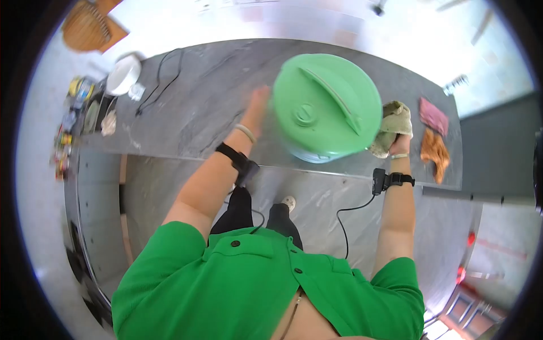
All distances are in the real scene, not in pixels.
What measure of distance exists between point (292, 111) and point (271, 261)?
0.291m

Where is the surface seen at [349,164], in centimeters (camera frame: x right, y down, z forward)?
(28.8, -2.1, 60.4)

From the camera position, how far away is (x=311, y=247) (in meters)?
1.402

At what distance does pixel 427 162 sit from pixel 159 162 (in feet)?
7.159

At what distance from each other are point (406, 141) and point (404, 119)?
0.061 metres

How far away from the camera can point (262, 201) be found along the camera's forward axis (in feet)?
4.845

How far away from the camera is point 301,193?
4.715 ft

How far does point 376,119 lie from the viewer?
34.8 centimetres

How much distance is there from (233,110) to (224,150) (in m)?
0.376

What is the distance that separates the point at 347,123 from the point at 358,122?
2.5cm

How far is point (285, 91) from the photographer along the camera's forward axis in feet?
1.181

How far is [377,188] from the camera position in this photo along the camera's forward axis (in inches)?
15.27

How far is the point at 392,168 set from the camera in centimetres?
38.4

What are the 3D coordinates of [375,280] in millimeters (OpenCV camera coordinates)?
(182, 197, 222)

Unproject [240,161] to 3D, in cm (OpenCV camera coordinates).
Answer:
(-6.6, -1.9, 37.3)

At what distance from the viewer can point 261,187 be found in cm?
146.6

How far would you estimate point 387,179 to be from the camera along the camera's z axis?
1.259 ft
